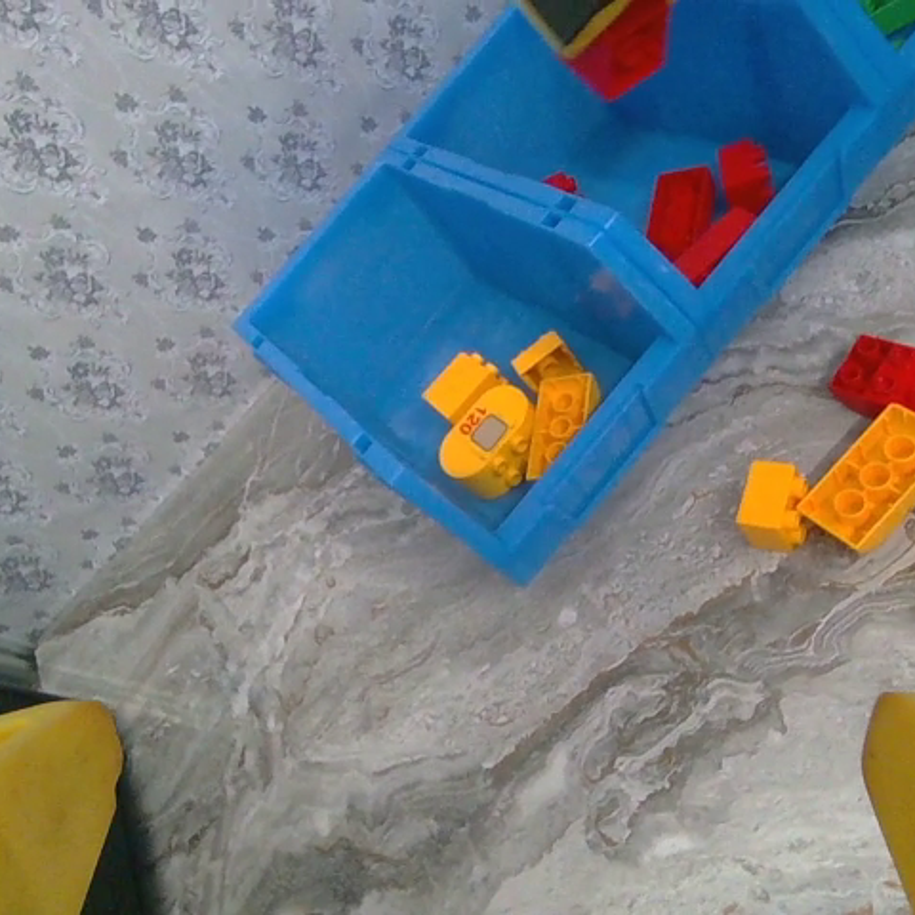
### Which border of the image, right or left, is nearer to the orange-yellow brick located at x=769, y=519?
right

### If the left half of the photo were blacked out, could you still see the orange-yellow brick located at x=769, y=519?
yes

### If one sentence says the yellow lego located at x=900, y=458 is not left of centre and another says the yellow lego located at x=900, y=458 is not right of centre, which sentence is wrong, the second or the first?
the second

